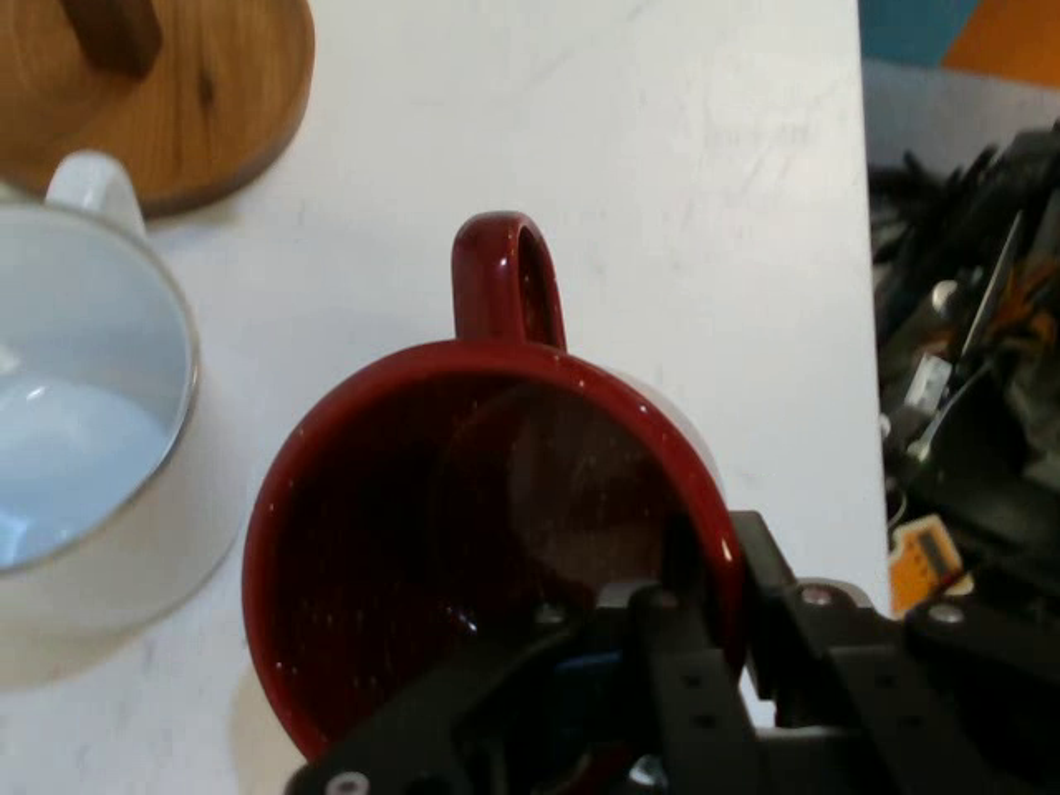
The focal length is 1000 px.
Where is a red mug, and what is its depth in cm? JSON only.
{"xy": [481, 479], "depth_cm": 23.1}
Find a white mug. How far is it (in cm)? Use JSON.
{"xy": [116, 525], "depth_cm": 24.3}
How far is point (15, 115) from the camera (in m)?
0.373
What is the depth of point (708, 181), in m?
0.409
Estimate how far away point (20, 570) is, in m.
0.234
